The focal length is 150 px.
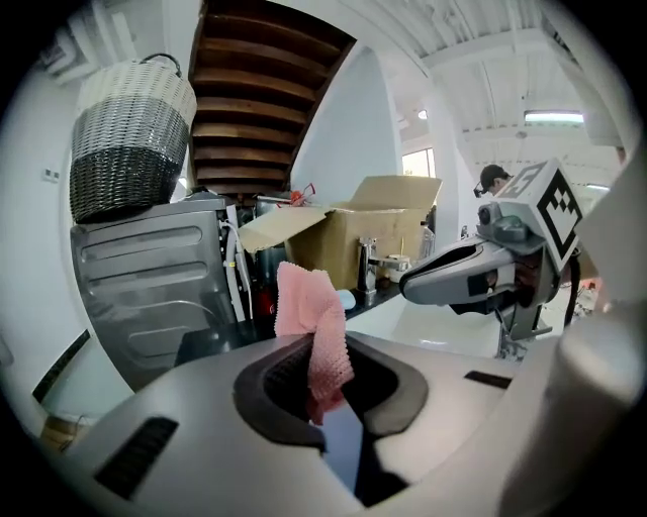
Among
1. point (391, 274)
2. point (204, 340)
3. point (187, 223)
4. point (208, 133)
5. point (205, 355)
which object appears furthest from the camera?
point (208, 133)

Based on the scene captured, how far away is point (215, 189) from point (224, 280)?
1983mm

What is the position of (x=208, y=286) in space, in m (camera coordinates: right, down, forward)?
(-0.327, 0.079, 0.366)

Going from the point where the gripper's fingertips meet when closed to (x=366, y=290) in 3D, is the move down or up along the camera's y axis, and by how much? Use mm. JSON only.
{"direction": "down", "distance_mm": 47}

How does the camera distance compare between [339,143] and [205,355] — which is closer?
[205,355]

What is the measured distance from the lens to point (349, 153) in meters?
1.213

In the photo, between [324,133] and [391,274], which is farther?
[324,133]

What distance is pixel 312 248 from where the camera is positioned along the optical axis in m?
0.561

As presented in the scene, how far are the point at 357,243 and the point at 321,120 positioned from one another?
6.052ft

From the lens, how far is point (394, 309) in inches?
16.26

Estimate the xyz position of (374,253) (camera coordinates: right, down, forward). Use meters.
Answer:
(0.149, -0.013, 0.450)

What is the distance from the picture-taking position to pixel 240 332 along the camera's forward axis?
27.6 cm

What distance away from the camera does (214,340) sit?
24.2 centimetres

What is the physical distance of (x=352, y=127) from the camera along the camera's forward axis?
3.653ft

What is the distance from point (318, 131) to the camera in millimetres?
1512

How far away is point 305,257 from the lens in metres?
0.624

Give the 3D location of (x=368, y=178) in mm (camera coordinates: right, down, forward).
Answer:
(332, -615, 1072)

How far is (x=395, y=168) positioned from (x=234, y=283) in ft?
3.704

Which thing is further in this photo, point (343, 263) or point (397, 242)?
point (397, 242)

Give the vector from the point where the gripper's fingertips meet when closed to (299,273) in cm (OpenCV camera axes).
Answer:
(-2.7, -4.2, 0.4)

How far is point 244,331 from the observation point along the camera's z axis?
28.1 centimetres

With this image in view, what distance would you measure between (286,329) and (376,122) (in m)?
1.429

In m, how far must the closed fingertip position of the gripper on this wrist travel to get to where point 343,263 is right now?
0.368

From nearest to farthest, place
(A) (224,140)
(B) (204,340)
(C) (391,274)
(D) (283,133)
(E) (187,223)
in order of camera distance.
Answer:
(B) (204,340), (E) (187,223), (C) (391,274), (A) (224,140), (D) (283,133)

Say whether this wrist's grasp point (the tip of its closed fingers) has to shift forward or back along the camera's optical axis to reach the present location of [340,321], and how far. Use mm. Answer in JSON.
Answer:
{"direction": "back", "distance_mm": 19}

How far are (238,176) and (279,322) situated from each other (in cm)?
218.1

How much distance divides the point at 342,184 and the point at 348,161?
22.2cm
